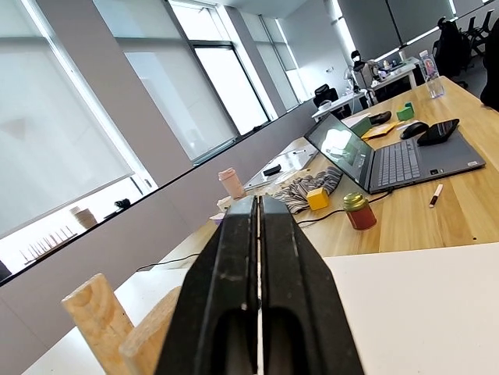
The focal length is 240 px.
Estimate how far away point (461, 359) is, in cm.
23.3
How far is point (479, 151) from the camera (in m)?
0.565
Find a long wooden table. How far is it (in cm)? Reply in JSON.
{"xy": [460, 212], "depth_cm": 43.3}
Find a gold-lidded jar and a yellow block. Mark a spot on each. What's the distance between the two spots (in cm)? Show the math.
Gold-lidded jar: at (359, 212), depth ~ 51.9 cm
Yellow block: at (317, 199), depth ~ 71.0 cm
Offset in the image plane ~ 4.5 cm
Depth offset = 71.0 - 51.9 = 19.1 cm
Straight-line distance = sqrt(offset in the image plane**2 + depth offset**2) = sqrt(4.5**2 + 19.1**2) = 19.6 cm
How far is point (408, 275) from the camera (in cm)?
35.4
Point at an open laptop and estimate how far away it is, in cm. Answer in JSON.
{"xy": [390, 160], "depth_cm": 74.6}
